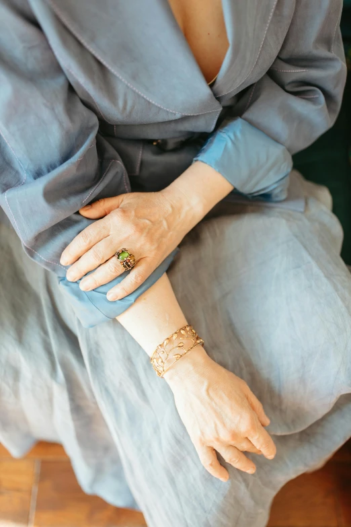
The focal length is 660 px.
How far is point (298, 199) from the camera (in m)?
0.848
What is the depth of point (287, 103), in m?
0.782
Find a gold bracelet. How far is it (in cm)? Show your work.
Pixel: (175, 346)
Edge pixels: (153, 367), (194, 330)
Size in pixels = sqrt((194 - 153)^2 + (367 - 330)^2) = 55 px
Actual size ≈ 6.2 cm
Depth = focal length * actual size / size in pixels = 660 * 6.2 / 55 = 74.4 cm
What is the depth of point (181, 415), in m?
0.735
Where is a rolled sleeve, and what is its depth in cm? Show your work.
Pixel: (247, 157)
Edge pixels: (208, 138), (286, 176)
Size in pixels = sqrt((286 - 208)^2 + (176 - 138)^2) = 87 px
Actual size ≈ 10.2 cm
Depth = focal length * actual size / size in pixels = 660 * 10.2 / 87 = 77.4 cm
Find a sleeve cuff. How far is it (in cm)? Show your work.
Pixel: (98, 299)
Edge pixels: (74, 309), (179, 250)
Size in pixels = sqrt((179 - 74)^2 + (309 - 250)^2) = 120 px
Actual size ≈ 13.4 cm
Depth = focal length * actual size / size in pixels = 660 * 13.4 / 120 = 73.7 cm
